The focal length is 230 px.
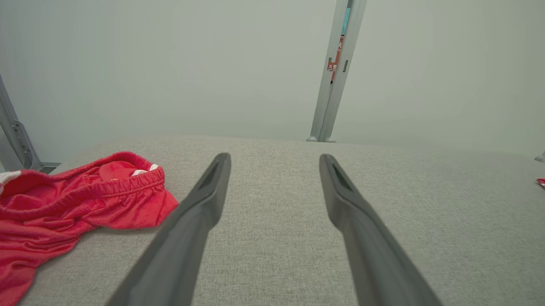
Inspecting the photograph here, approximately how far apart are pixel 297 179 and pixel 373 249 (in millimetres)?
267

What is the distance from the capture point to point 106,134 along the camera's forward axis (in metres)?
0.73

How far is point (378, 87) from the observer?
0.71 metres

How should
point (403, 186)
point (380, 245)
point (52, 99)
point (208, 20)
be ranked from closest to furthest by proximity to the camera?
point (380, 245)
point (403, 186)
point (208, 20)
point (52, 99)

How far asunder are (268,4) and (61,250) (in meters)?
0.65

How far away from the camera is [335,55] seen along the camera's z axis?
655mm

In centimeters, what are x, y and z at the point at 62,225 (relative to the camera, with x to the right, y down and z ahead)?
(-20.7, 7.2, 20.9)

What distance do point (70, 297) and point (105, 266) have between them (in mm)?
32

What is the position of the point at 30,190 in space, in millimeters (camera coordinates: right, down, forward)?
(-261, 40, 224)

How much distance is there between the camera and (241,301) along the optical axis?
0.612 feet

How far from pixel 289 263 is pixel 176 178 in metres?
0.19

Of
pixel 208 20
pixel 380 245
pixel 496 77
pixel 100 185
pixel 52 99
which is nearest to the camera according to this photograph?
pixel 380 245

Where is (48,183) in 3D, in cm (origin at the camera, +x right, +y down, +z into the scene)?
(-25.4, 3.5, 23.8)

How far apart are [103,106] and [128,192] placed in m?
0.63

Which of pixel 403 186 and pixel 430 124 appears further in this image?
pixel 430 124

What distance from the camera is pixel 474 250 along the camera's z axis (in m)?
0.25

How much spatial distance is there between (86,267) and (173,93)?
58.0 centimetres

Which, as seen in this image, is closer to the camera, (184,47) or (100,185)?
(100,185)

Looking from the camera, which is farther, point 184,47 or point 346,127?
point 346,127

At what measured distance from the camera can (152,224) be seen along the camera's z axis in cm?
22.5

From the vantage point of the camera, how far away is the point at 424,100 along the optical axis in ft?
2.43

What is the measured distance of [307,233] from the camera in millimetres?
250

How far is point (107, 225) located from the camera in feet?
0.71
